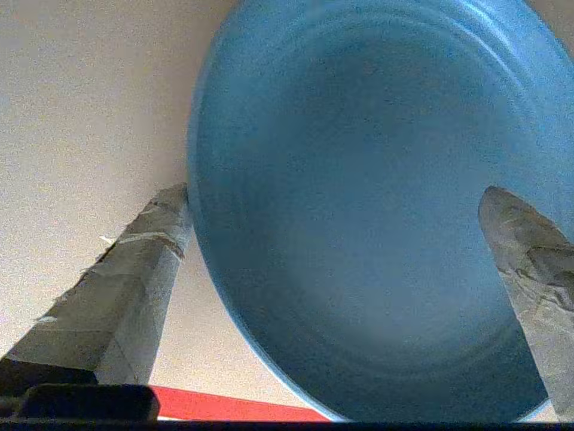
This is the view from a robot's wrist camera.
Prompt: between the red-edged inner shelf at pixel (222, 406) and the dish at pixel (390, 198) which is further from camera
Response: dish

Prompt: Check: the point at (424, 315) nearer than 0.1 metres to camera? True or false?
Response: false

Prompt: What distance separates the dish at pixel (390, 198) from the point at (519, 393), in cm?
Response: 9.0

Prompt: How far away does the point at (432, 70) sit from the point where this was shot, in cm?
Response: 17.2

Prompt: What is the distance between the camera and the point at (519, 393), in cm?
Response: 14.0

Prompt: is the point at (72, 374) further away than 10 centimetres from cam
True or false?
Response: false

